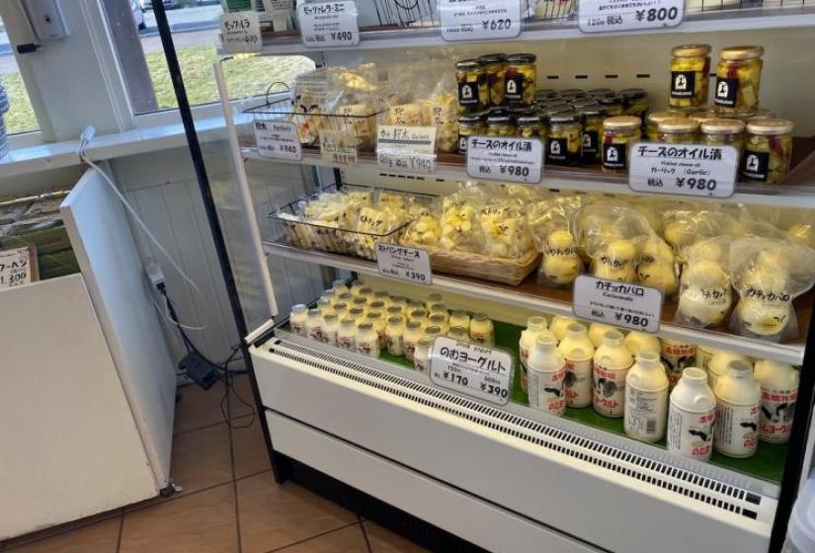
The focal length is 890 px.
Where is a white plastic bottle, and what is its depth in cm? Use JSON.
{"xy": [737, 412], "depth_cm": 147.4}
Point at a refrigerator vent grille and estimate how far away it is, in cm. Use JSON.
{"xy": [530, 431], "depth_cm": 167.7}
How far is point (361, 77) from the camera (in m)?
1.843
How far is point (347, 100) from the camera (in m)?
1.806
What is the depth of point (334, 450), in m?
2.015
